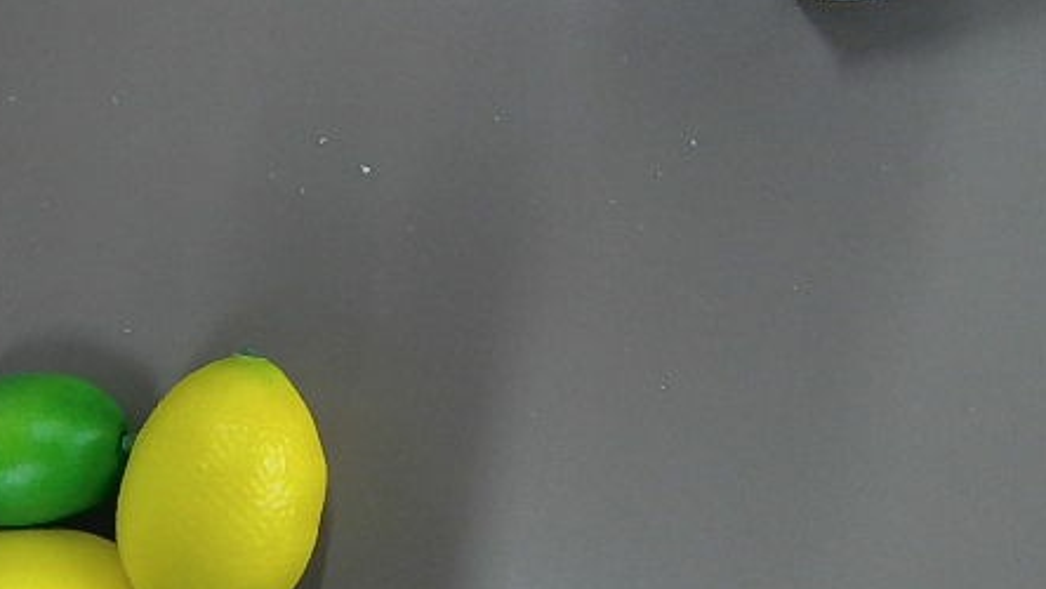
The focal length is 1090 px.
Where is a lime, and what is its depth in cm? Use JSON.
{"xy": [22, 446], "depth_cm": 36.3}
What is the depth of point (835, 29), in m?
0.383
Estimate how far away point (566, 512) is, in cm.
38.4
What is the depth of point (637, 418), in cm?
38.3
